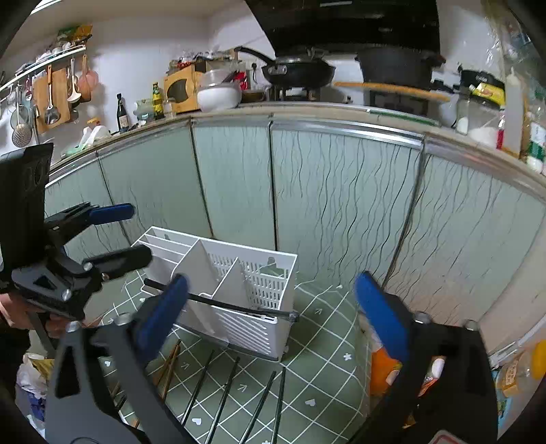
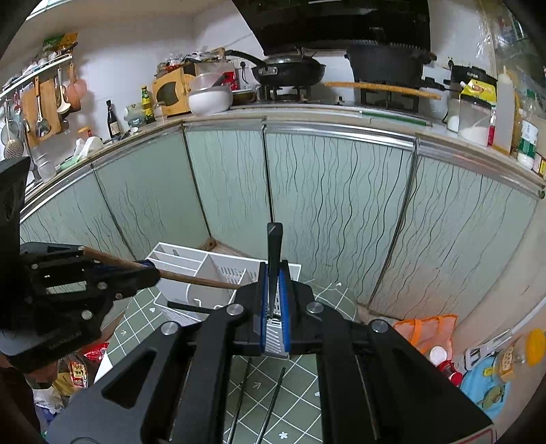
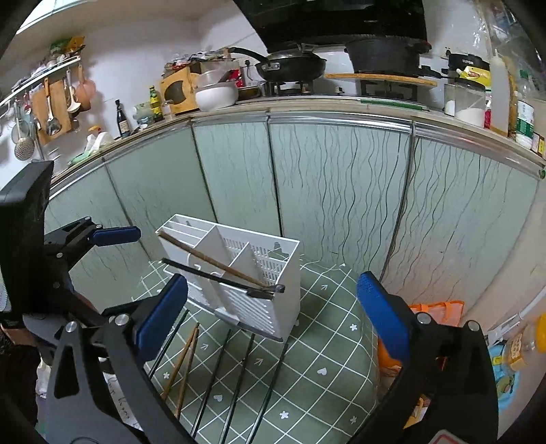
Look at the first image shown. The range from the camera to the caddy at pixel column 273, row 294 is 0.274 meters.
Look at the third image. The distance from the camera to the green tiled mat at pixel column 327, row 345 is 0.311 meters.
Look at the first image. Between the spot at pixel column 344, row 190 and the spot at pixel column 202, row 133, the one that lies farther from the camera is the spot at pixel column 202, row 133.
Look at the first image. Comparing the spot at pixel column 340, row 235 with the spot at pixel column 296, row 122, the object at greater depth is the spot at pixel column 340, row 235.
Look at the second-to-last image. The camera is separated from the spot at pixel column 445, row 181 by 0.369 meters.
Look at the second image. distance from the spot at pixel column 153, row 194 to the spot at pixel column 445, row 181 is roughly 1.044 meters
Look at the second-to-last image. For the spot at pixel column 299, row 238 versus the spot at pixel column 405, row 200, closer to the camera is the spot at pixel column 405, row 200.
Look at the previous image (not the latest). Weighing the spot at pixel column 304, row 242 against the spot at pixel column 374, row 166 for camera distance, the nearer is the spot at pixel column 374, row 166.
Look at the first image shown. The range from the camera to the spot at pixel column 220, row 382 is 0.256 meters.
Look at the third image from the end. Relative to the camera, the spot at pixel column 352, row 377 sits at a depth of 0.248 meters.
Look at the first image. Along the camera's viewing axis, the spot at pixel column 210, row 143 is 0.827 meters out.
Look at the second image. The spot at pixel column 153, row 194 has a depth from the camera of 0.822 meters.
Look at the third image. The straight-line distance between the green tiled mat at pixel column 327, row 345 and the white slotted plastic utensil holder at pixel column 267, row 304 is 0.173 meters.
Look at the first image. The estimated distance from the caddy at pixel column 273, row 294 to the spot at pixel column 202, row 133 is 0.788 meters.
